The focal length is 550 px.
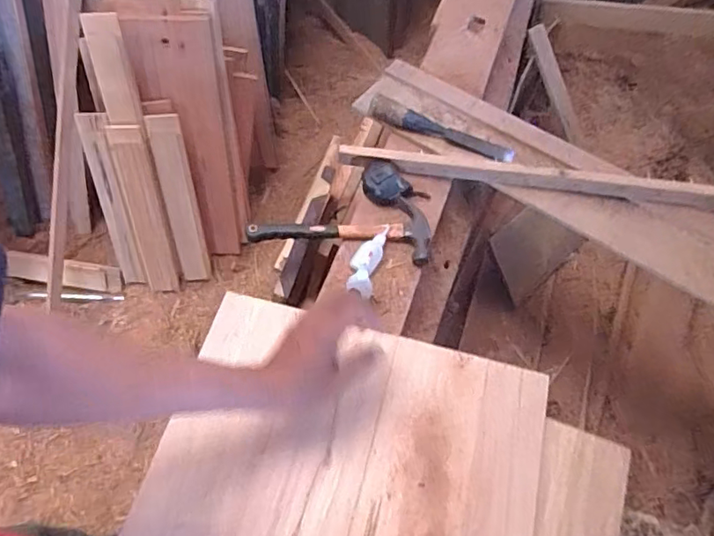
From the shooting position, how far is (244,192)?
5.370 ft

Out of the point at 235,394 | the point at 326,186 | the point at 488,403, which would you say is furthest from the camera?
the point at 326,186

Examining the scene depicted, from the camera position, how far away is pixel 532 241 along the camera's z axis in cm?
133.5

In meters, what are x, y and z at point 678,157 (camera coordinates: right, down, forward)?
(0.968, -0.333, 1.667)

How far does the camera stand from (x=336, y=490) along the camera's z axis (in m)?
0.57

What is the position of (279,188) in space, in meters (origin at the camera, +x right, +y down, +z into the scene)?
(-0.262, -0.269, 1.840)

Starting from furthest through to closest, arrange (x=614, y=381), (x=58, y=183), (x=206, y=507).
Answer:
(x=58, y=183) → (x=614, y=381) → (x=206, y=507)

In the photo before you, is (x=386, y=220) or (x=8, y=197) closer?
(x=386, y=220)

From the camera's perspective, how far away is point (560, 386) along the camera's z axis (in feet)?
4.13

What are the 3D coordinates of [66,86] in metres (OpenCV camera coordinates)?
(-0.800, -0.498, 1.491)

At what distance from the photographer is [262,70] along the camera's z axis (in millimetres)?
1727

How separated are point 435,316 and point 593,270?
29.25 inches

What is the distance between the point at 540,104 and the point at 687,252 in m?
0.99

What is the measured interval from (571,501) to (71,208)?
1.62m

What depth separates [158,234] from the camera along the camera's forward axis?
148.1 cm

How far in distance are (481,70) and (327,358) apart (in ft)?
2.58

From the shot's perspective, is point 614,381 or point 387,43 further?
point 387,43

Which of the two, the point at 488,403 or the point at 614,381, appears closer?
the point at 488,403

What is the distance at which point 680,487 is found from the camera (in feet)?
3.94

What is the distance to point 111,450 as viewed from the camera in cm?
137.7

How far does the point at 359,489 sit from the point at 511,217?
90.8 centimetres

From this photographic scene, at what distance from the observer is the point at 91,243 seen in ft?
5.51

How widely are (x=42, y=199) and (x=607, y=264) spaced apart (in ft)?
5.46
